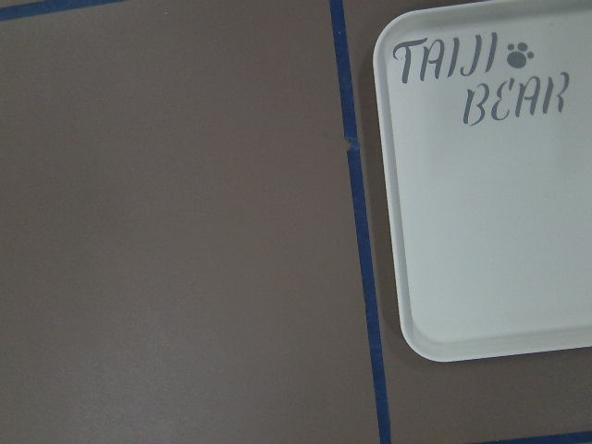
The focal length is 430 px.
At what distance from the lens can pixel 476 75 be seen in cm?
32.5

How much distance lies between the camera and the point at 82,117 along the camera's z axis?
343mm

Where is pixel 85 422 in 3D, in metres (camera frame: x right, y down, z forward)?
(-0.182, 0.170, 0.369)

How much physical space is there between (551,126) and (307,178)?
19.0 cm

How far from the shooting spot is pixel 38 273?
14.08 inches

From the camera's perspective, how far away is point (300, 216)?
0.343 m

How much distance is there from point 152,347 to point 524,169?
0.330 metres

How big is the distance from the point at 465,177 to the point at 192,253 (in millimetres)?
224

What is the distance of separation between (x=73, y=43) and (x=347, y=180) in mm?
241

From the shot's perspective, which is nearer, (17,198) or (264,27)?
(264,27)

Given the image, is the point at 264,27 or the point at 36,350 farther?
the point at 36,350

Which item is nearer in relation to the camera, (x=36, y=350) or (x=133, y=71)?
(x=133, y=71)

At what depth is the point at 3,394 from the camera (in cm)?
37.0

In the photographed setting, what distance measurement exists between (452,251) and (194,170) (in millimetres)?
214

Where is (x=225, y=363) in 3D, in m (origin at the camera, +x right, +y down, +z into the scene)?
(-0.059, 0.115, 0.358)

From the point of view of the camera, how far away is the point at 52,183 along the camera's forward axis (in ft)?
1.146

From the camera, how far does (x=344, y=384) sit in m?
0.355

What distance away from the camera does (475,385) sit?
35.0 centimetres

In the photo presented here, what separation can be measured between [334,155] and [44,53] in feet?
0.796

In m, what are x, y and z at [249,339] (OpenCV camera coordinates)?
(-0.039, 0.095, 0.355)

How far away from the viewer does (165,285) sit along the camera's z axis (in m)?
0.354
